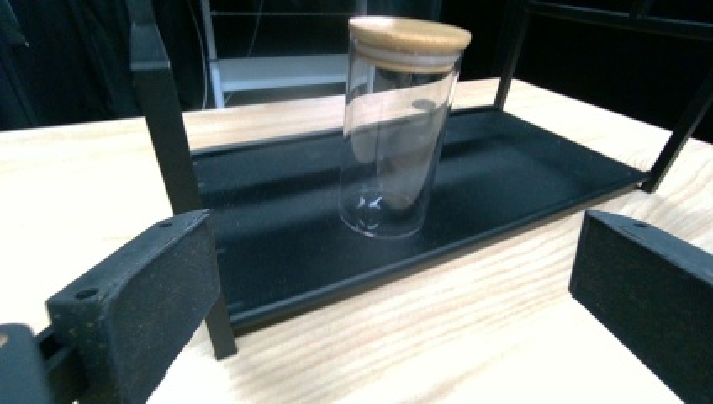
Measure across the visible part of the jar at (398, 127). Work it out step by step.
True size ≈ 5.9 cm
Edges: (343, 124), (442, 130)
Apparent size = √((442 − 343)² + (130 − 124)²) = 99 px
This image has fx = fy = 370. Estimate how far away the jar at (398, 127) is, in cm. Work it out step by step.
Depth = focal length × true size / apparent size = 370 × 5.9 / 99 = 22.1 cm
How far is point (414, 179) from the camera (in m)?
0.225
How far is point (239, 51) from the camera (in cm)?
189.5
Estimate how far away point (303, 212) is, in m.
0.264
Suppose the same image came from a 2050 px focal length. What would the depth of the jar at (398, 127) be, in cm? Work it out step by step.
Depth = focal length × true size / apparent size = 2050 × 5.9 / 99 = 122.2 cm
